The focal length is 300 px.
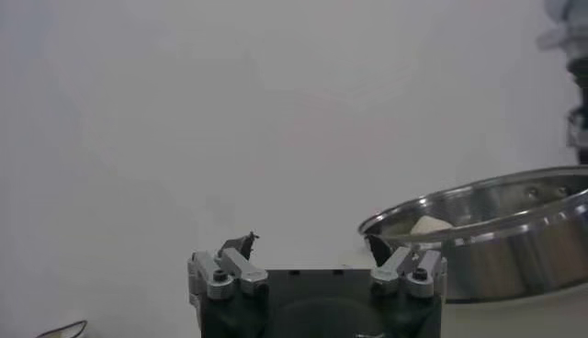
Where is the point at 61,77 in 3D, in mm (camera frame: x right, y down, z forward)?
(-497, -196, 633)

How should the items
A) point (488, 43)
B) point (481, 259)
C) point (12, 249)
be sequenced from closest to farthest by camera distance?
point (481, 259), point (12, 249), point (488, 43)

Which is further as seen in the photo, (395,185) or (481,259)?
(395,185)

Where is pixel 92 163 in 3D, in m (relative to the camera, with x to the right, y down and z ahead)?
(-0.432, -0.015, 0.637)

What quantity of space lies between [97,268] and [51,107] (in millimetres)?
354

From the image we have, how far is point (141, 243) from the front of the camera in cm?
64.4

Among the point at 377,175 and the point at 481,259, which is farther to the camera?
the point at 377,175

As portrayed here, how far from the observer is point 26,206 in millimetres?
628

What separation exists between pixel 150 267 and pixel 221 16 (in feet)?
1.855

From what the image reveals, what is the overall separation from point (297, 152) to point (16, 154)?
588 mm

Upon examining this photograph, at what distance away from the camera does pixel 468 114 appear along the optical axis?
2.270 feet

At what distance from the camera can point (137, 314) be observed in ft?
2.109

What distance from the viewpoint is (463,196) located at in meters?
0.520

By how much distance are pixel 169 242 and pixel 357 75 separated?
0.551 metres

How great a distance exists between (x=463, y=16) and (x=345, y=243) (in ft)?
1.940

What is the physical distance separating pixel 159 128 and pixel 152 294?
35.7 cm

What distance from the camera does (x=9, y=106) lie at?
24.61 inches

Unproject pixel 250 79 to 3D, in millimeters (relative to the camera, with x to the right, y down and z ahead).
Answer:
(-99, -199, 663)

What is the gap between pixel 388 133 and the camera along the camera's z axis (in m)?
0.680

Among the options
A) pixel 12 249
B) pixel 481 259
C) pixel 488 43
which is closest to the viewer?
pixel 481 259

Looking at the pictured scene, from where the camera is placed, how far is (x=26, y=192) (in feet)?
2.060

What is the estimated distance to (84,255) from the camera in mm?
636

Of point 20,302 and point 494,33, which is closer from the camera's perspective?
point 20,302
